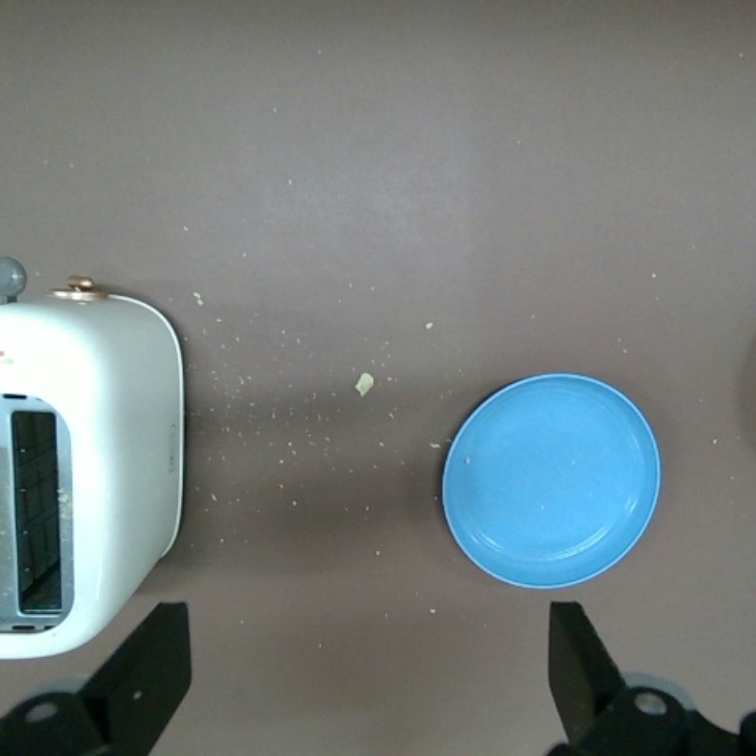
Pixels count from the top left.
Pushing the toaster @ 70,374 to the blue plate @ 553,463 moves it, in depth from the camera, farther
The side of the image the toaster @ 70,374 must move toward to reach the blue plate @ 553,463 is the right.
